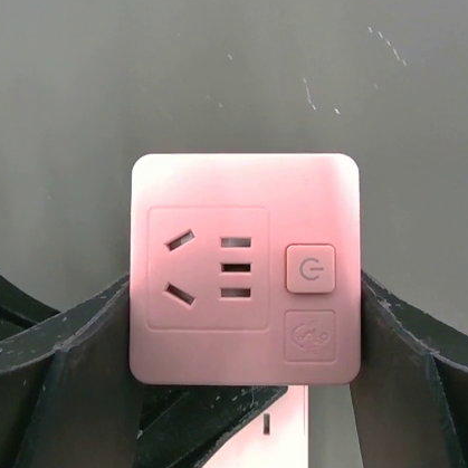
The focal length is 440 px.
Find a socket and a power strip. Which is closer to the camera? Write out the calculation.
Socket: pixel (244, 277), depth ≈ 11.3 cm
Power strip: pixel (271, 447), depth ≈ 19.6 cm
Depths: 11.3 < 19.6
Closer: socket
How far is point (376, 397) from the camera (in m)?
0.103
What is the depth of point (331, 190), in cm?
11.5
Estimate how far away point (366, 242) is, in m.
0.212
